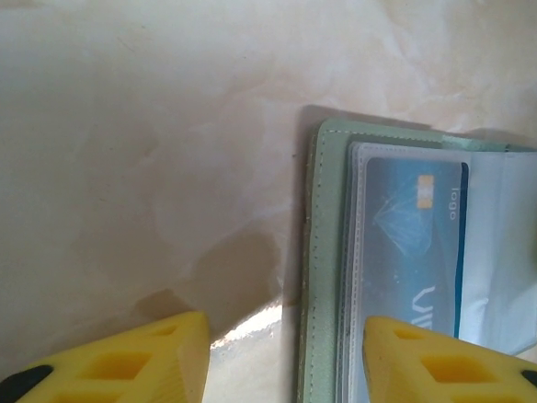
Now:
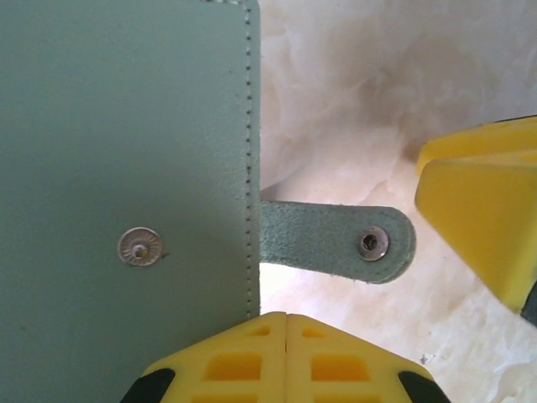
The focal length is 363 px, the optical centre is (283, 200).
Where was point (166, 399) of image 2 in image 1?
on the gripper
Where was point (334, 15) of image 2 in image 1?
[509, 113]
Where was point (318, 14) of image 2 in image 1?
[502, 111]
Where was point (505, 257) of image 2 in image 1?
out of view
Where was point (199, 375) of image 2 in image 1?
on the gripper
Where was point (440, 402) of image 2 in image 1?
on the gripper
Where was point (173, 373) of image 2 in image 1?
on the gripper
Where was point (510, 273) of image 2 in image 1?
out of view
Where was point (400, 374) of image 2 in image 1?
on the gripper
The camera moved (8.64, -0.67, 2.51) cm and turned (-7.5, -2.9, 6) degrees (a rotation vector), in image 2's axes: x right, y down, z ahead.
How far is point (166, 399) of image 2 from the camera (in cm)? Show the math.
In image 1: it moves with the camera, so can't triangulate
Estimated depth ≈ 5.5 cm
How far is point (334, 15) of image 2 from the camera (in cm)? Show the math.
In image 1: (509, 113)
Lens distortion: small
Without the rotation = (509, 113) rotated by (7.5, 2.9, -6) degrees = (533, 30)
Shift in x = 533 − 334 = 199 px
Pixels from centre = 533 − 283 = 250 px
Depth = (focal length × move right − pixels from centre × move ahead) ÷ shift = (363 × 8.64 − 250 × 2.51) ÷ 199 = (3136.32 − 627.5) ÷ 199 = 2508.82 ÷ 199 = 12.6 cm
